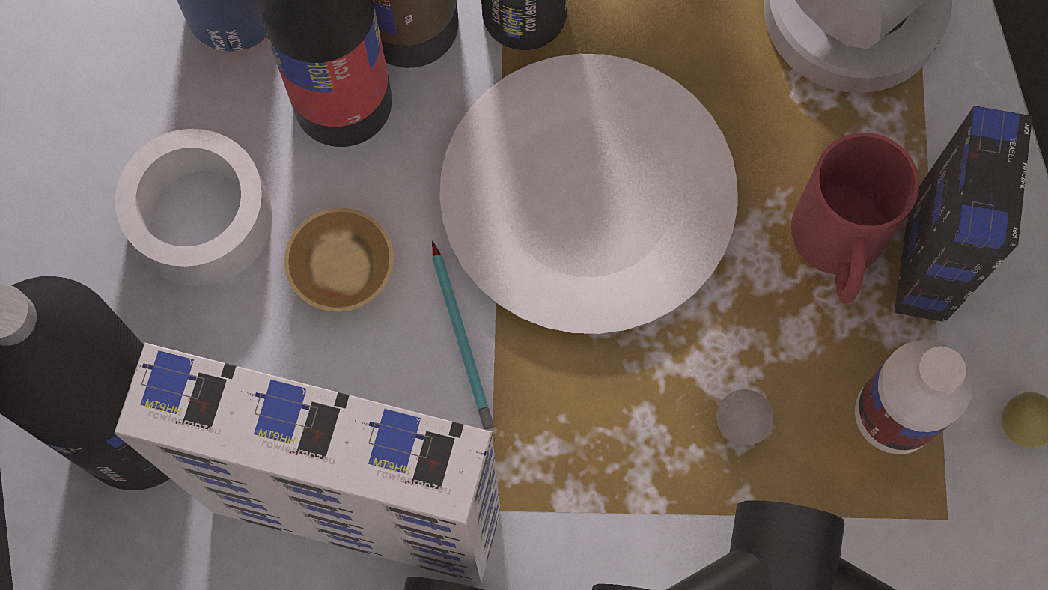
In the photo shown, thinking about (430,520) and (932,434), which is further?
(932,434)

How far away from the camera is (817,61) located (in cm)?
118.8

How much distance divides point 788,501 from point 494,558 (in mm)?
213

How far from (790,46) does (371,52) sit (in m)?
0.32

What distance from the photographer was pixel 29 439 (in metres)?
1.14

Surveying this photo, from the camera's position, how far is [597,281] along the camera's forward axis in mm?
1167

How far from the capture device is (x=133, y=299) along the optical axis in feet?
3.84

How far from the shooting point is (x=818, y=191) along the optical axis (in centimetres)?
108.4

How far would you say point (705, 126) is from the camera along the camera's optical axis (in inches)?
46.88

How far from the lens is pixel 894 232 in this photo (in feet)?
3.64

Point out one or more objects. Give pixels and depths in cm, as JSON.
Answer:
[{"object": "bottle", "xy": [71, 376], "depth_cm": 89.3}, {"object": "plate", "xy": [588, 193], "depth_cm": 118.9}]

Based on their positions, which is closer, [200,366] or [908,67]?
[200,366]

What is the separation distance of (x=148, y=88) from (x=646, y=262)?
405 mm

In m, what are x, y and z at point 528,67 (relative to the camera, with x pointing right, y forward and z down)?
(0.003, 1.203, -0.173)

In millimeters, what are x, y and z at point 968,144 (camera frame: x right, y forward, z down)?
(284, 1012, -96)

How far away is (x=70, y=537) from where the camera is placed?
3.675 feet

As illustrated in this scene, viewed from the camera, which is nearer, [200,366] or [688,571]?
[200,366]

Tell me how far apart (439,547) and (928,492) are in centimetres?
37.5
